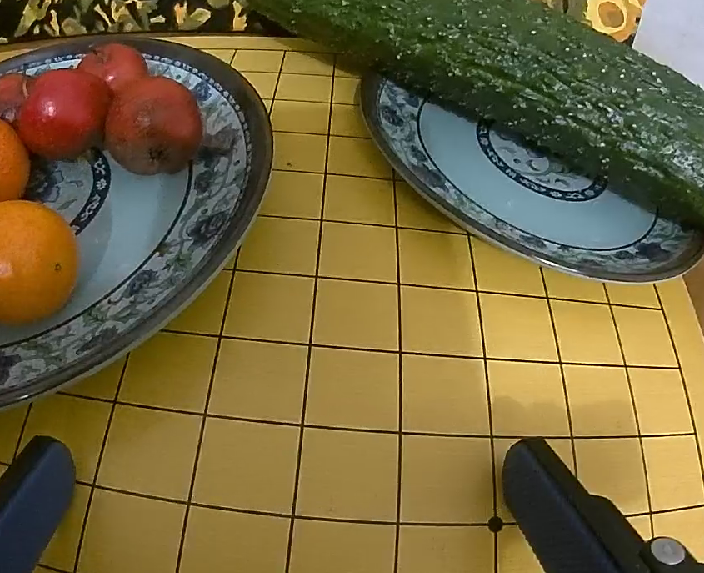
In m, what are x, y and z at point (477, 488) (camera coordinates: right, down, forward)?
(0.031, 0.048, 0.113)

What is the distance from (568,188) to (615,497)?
11.1 centimetres

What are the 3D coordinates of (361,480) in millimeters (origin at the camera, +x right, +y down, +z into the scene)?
(3, 45, 112)

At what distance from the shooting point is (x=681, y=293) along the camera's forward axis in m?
0.159

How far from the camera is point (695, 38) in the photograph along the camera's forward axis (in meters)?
0.218

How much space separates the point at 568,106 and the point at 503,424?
0.099 meters

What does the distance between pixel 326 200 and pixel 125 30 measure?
177mm

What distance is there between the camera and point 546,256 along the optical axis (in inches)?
5.66

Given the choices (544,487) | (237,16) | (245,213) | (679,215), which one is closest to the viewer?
(544,487)

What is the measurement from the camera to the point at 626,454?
0.121m

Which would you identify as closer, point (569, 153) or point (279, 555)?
point (279, 555)

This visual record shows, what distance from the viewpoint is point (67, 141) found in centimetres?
13.6

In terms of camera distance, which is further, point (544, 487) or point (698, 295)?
point (698, 295)

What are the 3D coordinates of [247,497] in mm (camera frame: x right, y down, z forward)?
(-23, 47, 107)

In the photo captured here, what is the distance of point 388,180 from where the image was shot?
0.569ft

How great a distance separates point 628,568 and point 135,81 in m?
0.176

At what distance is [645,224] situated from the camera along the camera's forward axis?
170 millimetres

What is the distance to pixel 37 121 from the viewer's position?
0.129 m

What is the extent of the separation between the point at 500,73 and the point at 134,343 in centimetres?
13.4

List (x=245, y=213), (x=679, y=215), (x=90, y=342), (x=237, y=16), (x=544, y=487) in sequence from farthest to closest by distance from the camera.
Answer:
(x=237, y=16) → (x=679, y=215) → (x=245, y=213) → (x=90, y=342) → (x=544, y=487)

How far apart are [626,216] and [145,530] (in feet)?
0.608

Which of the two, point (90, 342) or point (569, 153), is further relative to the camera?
point (569, 153)

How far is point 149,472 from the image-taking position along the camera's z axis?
0.107 meters
